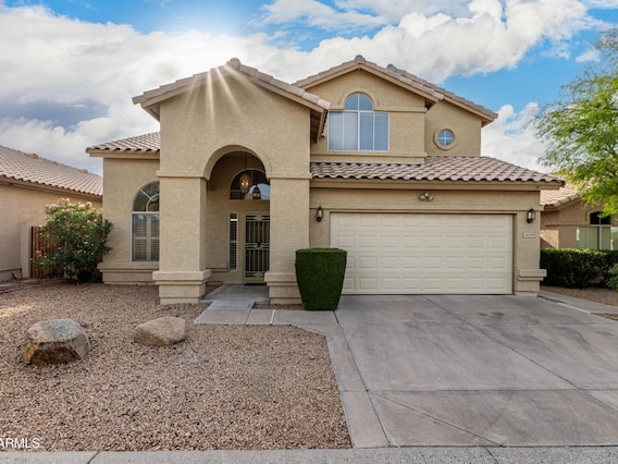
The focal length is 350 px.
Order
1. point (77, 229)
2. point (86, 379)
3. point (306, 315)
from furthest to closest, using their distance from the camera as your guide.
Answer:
1. point (77, 229)
2. point (306, 315)
3. point (86, 379)

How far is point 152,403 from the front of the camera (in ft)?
13.4

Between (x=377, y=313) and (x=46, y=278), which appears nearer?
(x=377, y=313)

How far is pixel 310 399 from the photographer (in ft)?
13.9

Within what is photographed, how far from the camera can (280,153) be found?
30.1 ft

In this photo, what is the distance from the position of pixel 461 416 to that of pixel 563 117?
1370cm

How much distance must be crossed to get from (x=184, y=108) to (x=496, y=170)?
9.50 metres

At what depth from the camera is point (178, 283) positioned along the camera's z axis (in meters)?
9.02

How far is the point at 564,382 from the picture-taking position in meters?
4.79

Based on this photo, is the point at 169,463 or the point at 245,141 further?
the point at 245,141

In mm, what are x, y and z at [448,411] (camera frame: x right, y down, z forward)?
(1628, 2081, 4029)

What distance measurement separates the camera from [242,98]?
916cm

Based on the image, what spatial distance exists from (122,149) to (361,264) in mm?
8606

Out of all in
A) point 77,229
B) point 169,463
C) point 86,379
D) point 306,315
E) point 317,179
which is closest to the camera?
point 169,463

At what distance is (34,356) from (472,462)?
5649 mm

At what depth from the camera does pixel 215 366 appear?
5147 millimetres

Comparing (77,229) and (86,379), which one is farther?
(77,229)

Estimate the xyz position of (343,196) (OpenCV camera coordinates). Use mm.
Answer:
(996, -1025, 10040)

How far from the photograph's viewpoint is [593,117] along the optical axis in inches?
487

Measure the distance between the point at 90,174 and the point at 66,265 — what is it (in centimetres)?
1367

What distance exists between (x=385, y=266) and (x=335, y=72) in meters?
6.91

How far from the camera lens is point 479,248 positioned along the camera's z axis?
34.3 feet

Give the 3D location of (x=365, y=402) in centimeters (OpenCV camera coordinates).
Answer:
(68, 206, 420)
